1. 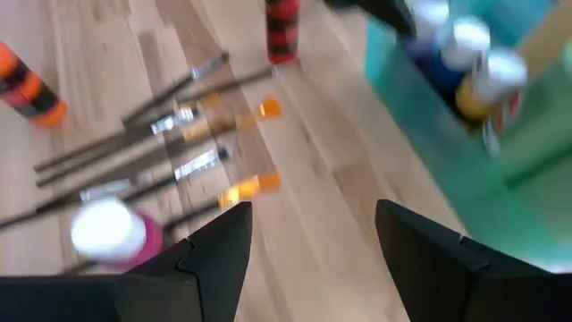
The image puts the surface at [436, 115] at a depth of 23 cm.
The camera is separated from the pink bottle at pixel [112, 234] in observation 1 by 14 cm.
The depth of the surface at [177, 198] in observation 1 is 25 cm.
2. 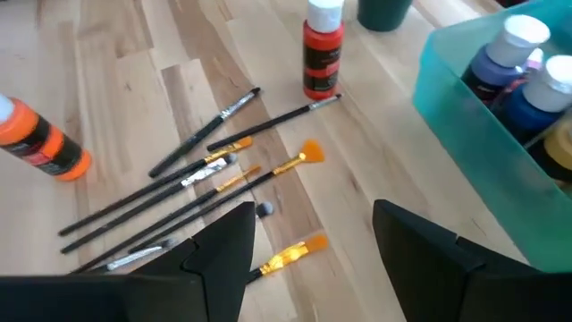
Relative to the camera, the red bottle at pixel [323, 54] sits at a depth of 24 cm.
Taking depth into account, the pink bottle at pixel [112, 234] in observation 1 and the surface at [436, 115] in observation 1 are 23 cm apart.
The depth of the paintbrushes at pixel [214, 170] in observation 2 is 25 cm.
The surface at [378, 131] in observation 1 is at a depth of 29 cm.
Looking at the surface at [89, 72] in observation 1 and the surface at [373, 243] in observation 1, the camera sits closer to the surface at [373, 243] in observation 1.
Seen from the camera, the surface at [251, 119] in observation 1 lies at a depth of 29 cm.
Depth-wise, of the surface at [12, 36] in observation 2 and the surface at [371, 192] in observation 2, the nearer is the surface at [371, 192] in observation 2.
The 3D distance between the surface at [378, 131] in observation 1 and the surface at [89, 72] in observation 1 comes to 31 cm.
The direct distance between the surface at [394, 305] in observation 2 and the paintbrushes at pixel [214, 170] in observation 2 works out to 18 cm.
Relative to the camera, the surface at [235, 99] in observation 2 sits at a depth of 29 cm.
